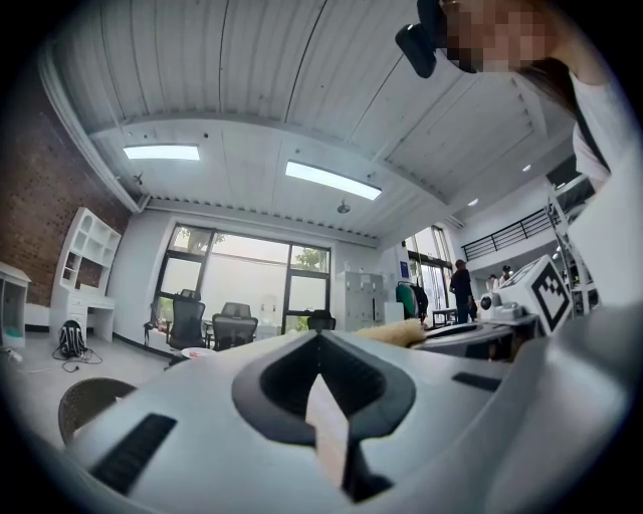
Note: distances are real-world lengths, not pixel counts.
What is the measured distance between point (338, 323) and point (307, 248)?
1728 millimetres

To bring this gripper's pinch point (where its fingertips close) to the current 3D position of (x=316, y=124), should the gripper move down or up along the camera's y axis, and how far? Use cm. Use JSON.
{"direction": "up", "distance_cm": 143.2}

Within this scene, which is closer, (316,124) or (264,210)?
(316,124)

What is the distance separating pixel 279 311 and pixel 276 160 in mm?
2530

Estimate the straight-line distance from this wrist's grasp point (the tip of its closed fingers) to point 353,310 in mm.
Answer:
2578

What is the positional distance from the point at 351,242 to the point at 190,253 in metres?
3.43

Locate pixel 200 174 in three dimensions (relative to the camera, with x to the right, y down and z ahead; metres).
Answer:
(-1.801, -1.258, 1.790)

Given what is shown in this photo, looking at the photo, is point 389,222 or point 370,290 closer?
point 370,290

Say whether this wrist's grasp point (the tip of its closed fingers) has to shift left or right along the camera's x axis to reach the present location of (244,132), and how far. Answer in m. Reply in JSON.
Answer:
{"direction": "left", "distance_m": 0.739}

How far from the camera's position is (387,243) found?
343.2 cm

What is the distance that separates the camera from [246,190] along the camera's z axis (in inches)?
87.80

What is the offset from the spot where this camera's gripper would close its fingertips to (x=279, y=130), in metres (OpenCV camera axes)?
(-0.380, -1.268, 1.067)

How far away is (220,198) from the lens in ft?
7.72

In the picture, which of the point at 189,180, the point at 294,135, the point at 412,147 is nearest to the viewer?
the point at 294,135

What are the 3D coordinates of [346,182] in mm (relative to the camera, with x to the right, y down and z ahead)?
(312, -847, 1605)

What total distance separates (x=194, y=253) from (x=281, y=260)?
1801mm

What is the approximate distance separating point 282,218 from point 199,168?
5.647 ft

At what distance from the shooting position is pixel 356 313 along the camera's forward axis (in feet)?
8.06

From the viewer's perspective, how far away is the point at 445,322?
2676mm

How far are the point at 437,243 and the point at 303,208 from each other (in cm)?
561.7

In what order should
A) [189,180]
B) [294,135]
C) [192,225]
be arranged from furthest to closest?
[192,225]
[189,180]
[294,135]

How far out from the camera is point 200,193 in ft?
7.16

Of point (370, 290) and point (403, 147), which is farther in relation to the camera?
point (370, 290)

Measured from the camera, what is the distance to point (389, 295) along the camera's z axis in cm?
288.2

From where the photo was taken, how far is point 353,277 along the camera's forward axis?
2.70 metres

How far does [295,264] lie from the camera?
3.18 metres

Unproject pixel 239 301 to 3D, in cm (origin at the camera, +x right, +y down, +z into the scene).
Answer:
(-147.0, 84.5, 257.1)
